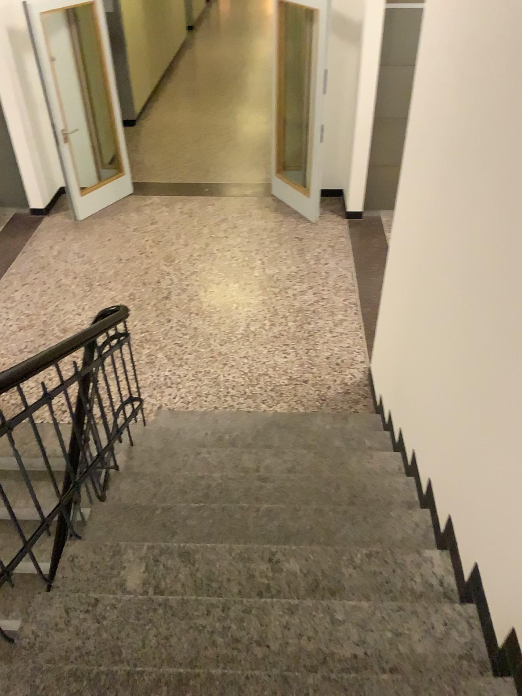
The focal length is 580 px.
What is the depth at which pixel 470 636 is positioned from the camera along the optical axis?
1.90m

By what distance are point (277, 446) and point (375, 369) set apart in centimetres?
97

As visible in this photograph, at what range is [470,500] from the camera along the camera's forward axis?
2043 millimetres

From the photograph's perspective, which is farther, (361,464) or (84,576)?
(361,464)

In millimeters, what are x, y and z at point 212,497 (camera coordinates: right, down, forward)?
(-236, 774, 2859)

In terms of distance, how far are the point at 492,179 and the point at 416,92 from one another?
4.21ft

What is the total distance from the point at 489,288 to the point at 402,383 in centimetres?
144

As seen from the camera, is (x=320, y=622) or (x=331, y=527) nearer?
(x=320, y=622)

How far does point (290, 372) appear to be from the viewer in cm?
459

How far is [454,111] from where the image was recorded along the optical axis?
2346mm

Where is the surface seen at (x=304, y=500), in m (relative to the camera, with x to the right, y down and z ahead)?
(0.22, 0.78, 2.83)

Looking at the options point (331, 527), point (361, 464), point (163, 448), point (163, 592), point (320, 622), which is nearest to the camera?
point (320, 622)

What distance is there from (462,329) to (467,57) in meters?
1.02

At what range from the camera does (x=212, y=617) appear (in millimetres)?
1985

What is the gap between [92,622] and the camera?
1.97 m

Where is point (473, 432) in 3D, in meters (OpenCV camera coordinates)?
(0.76, 0.33, 2.07)

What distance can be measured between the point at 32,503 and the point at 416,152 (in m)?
2.46

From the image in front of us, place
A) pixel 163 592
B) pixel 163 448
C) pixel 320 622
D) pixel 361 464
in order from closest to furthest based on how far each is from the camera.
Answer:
pixel 320 622 → pixel 163 592 → pixel 361 464 → pixel 163 448

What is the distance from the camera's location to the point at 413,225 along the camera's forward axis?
3070 mm

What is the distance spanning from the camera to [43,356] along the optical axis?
7.19 feet

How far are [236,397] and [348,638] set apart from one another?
2.56 meters

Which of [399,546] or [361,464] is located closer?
[399,546]

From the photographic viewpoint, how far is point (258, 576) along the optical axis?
7.23 ft
